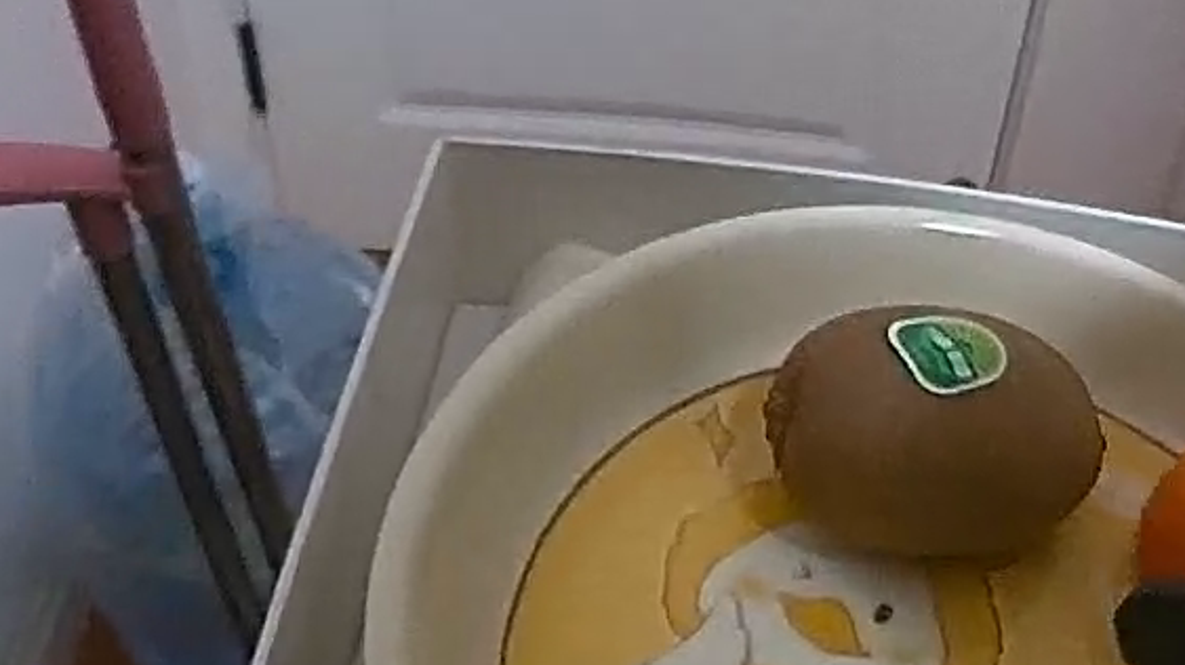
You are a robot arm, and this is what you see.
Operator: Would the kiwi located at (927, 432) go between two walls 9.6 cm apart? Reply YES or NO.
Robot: YES
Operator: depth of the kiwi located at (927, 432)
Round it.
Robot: 8 in
